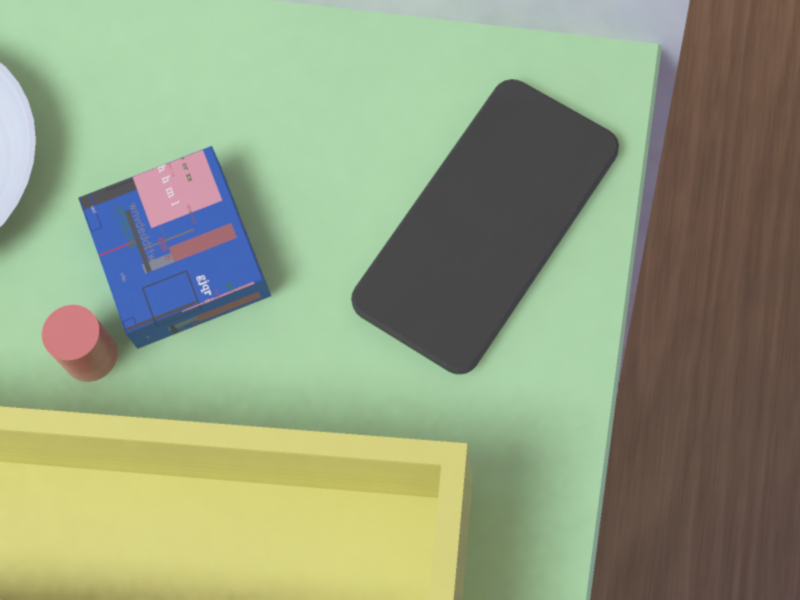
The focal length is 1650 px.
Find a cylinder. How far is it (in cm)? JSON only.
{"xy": [79, 343], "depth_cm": 80.0}
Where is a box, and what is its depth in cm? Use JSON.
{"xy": [173, 247], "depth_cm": 82.5}
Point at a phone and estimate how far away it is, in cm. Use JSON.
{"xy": [485, 226], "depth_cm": 83.6}
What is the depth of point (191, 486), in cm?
80.9
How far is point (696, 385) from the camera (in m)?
1.504
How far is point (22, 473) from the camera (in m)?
0.818
